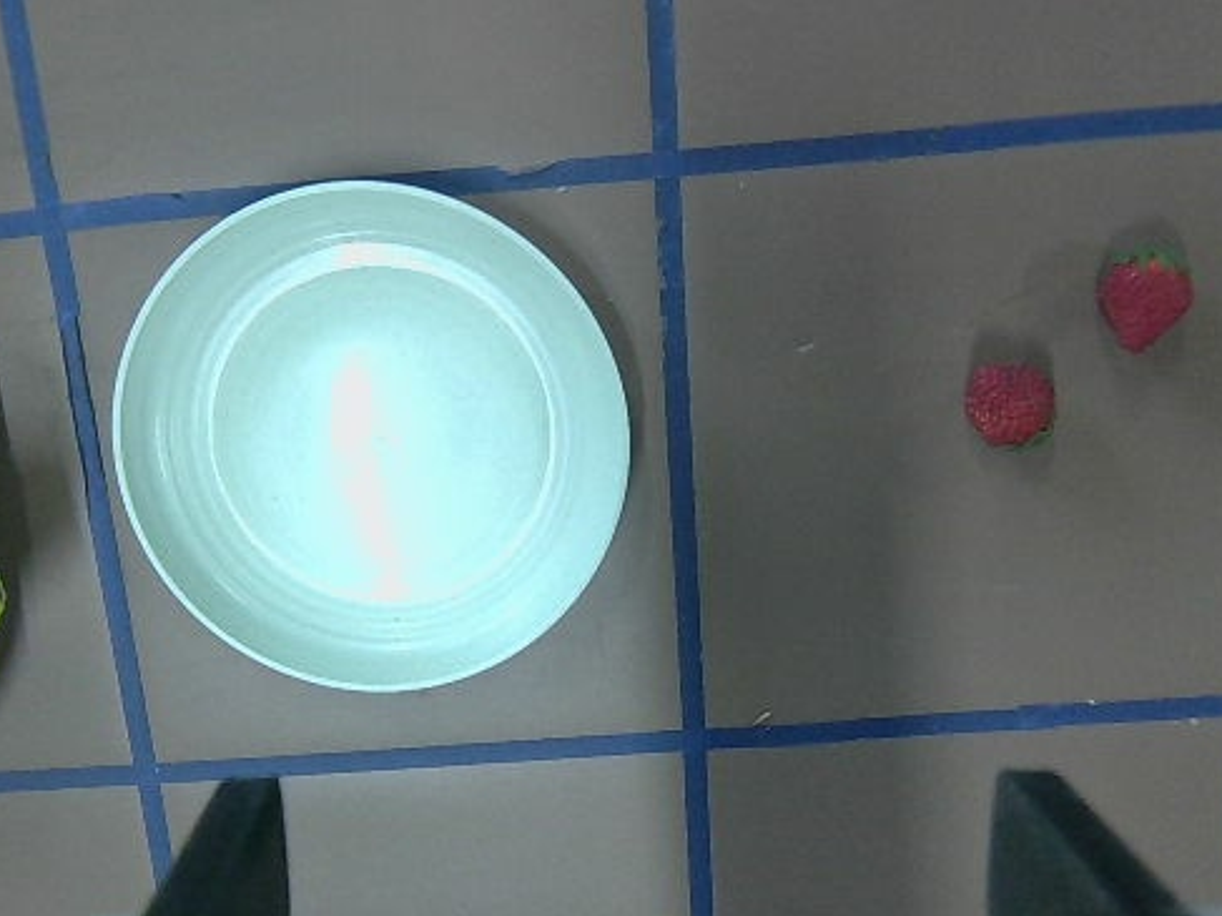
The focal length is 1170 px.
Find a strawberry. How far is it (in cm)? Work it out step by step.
Location: (1009, 397)
Edge pixels: (967, 405), (1055, 405)
Size in pixels = 1055 − 967 = 88 px
Physical size ≈ 3.1 cm
Depth = focal length × physical size ÷ size in pixels = 1170 × 3.1 ÷ 88 = 41.2 cm
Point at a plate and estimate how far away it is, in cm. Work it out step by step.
Location: (372, 435)
Edge pixels: (136, 319), (603, 553)
Size in pixels = √((603 − 136)² + (553 − 319)²) = 522 px
Physical size ≈ 19.6 cm
Depth = focal length × physical size ÷ size in pixels = 1170 × 19.6 ÷ 522 = 43.9 cm
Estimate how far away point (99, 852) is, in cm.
52.1
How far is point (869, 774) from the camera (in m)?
0.50
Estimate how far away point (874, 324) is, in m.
0.46
